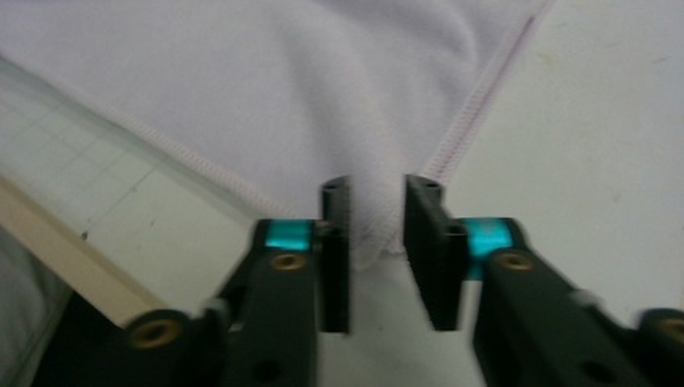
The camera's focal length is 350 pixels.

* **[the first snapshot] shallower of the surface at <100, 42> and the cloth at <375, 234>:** The cloth at <375, 234>
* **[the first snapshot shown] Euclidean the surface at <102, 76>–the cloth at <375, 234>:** 18.1 centimeters
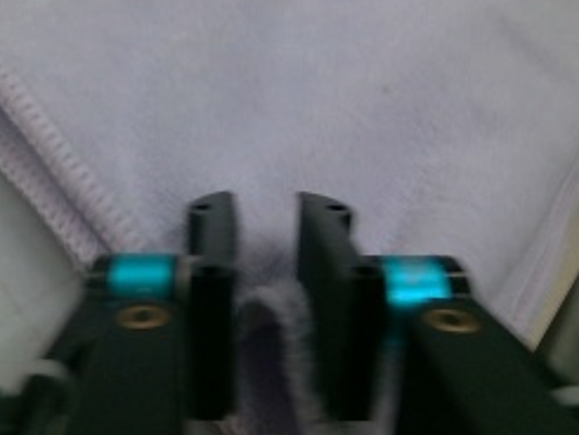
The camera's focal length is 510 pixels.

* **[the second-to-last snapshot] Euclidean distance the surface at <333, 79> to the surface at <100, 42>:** 14.8 centimeters
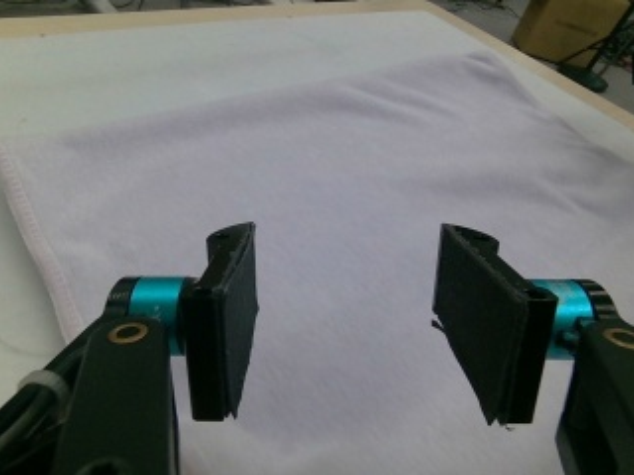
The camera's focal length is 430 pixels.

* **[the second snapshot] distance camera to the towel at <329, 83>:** 17.2 centimeters
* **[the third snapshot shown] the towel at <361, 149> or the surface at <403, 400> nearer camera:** The surface at <403, 400>
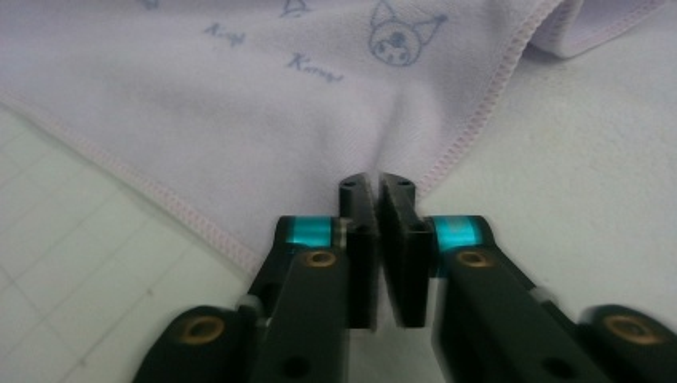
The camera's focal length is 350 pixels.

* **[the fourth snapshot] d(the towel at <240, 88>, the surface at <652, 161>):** 14.8 centimeters
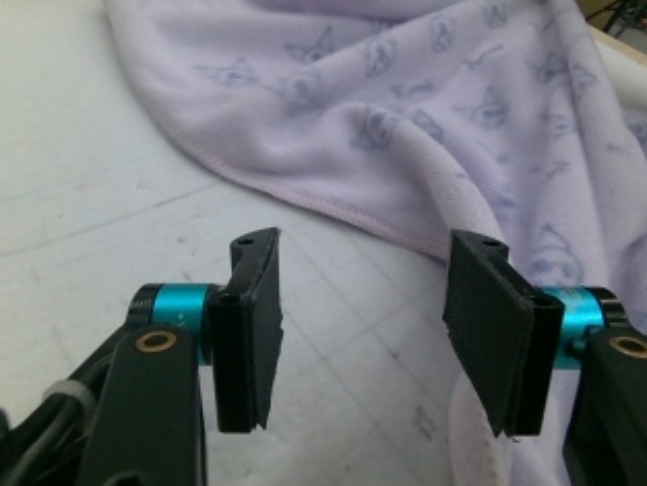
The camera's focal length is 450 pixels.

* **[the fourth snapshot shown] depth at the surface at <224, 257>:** 10.8 centimeters
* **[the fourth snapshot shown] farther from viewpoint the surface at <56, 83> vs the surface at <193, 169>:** The surface at <56, 83>
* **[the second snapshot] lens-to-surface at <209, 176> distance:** 11.9 centimeters
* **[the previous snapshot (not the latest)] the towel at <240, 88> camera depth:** 12.5 centimeters
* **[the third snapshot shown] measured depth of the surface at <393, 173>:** 25.3 centimeters
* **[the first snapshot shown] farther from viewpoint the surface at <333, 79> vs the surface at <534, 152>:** The surface at <333, 79>
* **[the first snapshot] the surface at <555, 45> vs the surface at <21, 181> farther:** The surface at <555, 45>
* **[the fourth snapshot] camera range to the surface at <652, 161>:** 12.1 centimeters
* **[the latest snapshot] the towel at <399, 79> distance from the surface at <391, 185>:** 6.6 centimeters
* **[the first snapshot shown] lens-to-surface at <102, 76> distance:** 19.4 centimeters
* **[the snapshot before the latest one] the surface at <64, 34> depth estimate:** 16.4 centimeters
